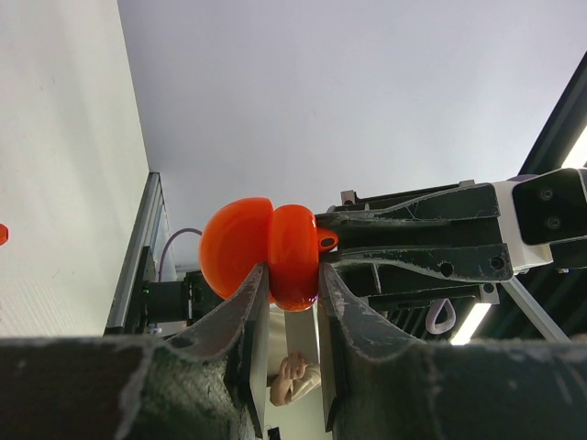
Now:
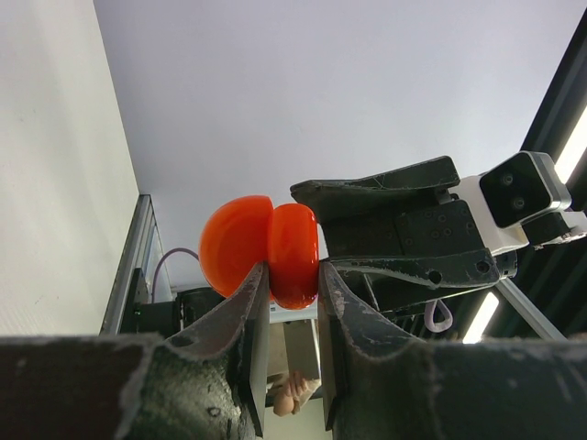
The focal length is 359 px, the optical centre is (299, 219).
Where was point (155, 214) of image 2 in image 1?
[163, 192]
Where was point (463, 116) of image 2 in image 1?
[479, 109]
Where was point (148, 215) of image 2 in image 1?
[156, 194]
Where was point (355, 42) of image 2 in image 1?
[376, 27]
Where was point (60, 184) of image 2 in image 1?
[77, 158]
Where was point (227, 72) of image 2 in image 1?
[244, 51]
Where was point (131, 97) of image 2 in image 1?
[145, 72]
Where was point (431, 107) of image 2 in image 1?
[448, 98]
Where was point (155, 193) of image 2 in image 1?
[164, 172]
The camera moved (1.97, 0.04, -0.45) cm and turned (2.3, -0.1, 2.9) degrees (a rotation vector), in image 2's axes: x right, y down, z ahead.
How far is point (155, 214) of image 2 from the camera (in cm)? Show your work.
Match in image 1: (163, 192)
Lens distortion: small
With the camera's turn undone = (163, 192) rotated by (-2.3, 0.1, -2.9) degrees = (163, 213)
Shift in x = 163 - 155 = 8 px, too small to triangulate
Depth by eye ≈ 78.9 cm
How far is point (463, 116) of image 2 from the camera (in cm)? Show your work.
Match in image 1: (479, 109)
Lens distortion: small
With the camera's turn undone = (479, 109) rotated by (-2.3, 0.1, -2.9) degrees = (472, 116)
Shift in x = 472 - 463 = 9 px, too small to triangulate
Depth by eye ≈ 81.0 cm
